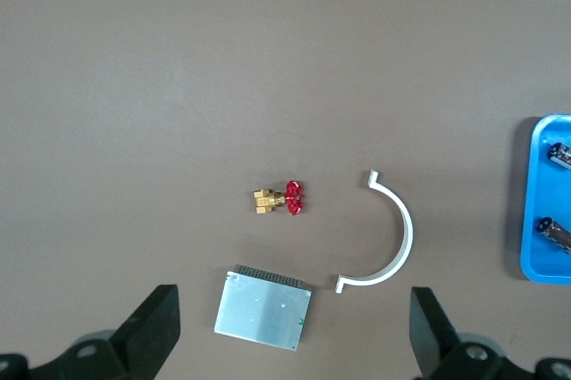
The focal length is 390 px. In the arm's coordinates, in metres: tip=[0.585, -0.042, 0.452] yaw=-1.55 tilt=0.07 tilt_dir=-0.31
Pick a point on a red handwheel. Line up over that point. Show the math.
Red handwheel: pixel (294, 190)
Spot straight below the gripper: (306, 193)
Offset right in the picture ≈ -0.018 m
Offset up in the picture ≈ 0.008 m
Picture right, in the arm's axes = (cos(yaw), sin(yaw)) = (cos(-1.55), sin(-1.55)) = (0.021, -1.000)
Picture up, in the arm's axes = (-sin(yaw), cos(yaw)) = (1.000, 0.021)
Move = offset right · picture right + offset up · picture up = -0.018 · (0.021, -1.000) + 0.008 · (1.000, 0.021) = (0.008, 0.018) m
Goal = tip + move = (0.585, -0.042) + (0.008, 0.018) = (0.593, -0.024) m
Length of the move = √(0.008² + 0.018²) = 0.01970 m
Lined up before moving (within 0.02 m)? 0.01970 < 0.02, so yes
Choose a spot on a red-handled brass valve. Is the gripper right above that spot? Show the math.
Red-handled brass valve: pixel (267, 200)
Spot straight below the gripper: (306, 193)
Offset right in the picture ≈ -0.059 m
Offset up in the picture ≈ -0.008 m
Picture right, in the arm's axes = (cos(yaw), sin(yaw)) = (cos(-1.55), sin(-1.55)) = (0.021, -1.000)
Picture up, in the arm's axes = (-sin(yaw), cos(yaw)) = (1.000, 0.021)
Move = offset right · picture right + offset up · picture up = -0.059 · (0.021, -1.000) + (-0.008) · (1.000, 0.021) = (-0.009, 0.059) m
Goal = tip + move = (0.585, -0.042) + (-0.009, 0.059) = (0.576, 0.017) m
Length of the move = √((-0.009)² + 0.059²) = 0.060 m
Lined up (within 0.02 m)? 0.060 ≥ 0.02, so no
